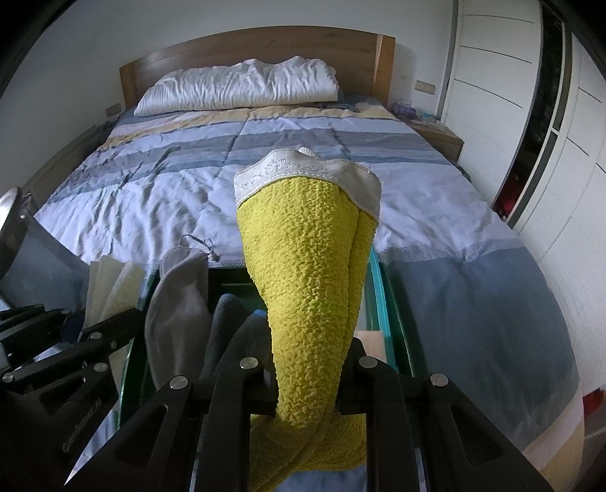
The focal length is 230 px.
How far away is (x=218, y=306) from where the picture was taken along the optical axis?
0.753 feet

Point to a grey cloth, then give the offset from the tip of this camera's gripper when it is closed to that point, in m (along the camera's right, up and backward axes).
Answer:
[174,299], offset (-0.144, -0.004, -0.095)

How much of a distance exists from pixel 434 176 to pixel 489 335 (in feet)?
1.381

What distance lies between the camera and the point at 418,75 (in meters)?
1.165

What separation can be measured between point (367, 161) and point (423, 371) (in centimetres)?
50.3

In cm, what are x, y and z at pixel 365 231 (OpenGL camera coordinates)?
(2.8, 1.5, -11.5)

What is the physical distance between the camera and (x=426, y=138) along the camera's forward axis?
120.9 cm

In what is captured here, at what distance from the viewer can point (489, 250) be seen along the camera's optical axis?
0.344 meters

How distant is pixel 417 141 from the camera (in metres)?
0.694

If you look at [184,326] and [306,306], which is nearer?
[306,306]

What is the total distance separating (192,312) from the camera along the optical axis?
8.54 inches

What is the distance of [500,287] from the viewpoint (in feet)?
0.959

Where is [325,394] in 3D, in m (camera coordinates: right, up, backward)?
(0.005, -0.043, -0.069)

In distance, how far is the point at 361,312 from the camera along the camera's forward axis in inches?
9.88

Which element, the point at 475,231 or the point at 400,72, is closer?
the point at 475,231

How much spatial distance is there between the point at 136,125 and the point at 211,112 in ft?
1.510

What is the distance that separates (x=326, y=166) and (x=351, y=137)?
25.95 inches

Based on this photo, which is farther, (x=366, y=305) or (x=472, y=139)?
(x=472, y=139)

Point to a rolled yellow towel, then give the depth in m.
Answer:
[307,265], 0.089 m
